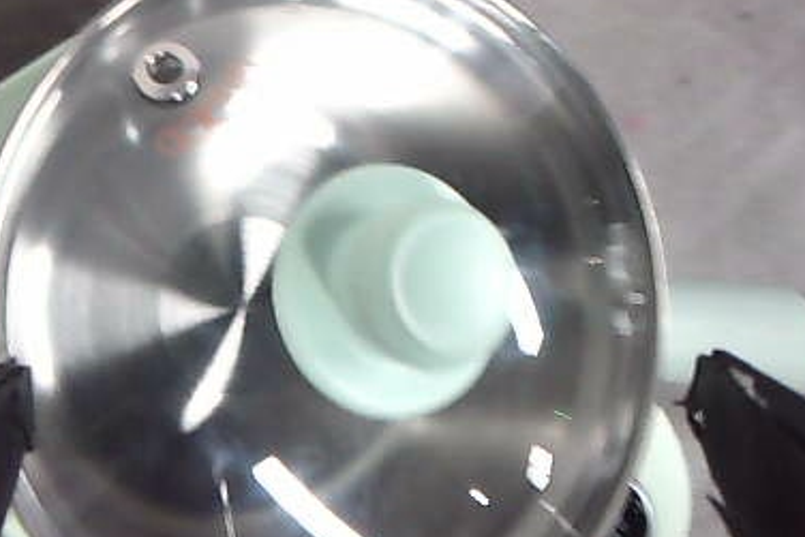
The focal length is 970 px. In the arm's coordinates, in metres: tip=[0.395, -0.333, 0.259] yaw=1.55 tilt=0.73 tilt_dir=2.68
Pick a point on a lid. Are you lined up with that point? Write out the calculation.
Lid: at (317, 302)
Going straight down, the gripper lands at: (233, 406)
Offset right in the picture ≈ 0.011 m
Offset up in the picture ≈ 0.018 m
Picture right, in the arm's axes = (cos(yaw), sin(yaw)) = (cos(1.55), sin(1.55)) = (0.021, 1.000)
Picture up, in the arm's axes = (-sin(yaw), cos(yaw)) = (-1.000, 0.021)
Move = offset right * picture right + offset up * picture up = 0.011 * (0.021, 1.000) + 0.018 * (-1.000, 0.021) = (-0.018, 0.011) m
New position = tip + move = (0.395, -0.333) + (-0.018, 0.011) = (0.377, -0.322) m
Distance to move = sqrt((-0.018)^2 + 0.011^2) = 0.021 m
Lined up (within 0.02 m)? 0.021 >= 0.02, so no
